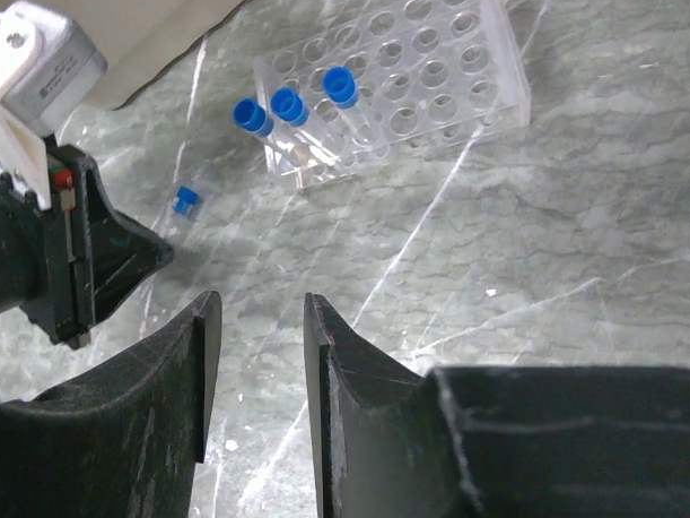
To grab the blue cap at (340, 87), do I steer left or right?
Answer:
right
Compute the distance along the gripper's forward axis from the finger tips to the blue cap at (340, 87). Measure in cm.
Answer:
approximately 10.1 centimetres
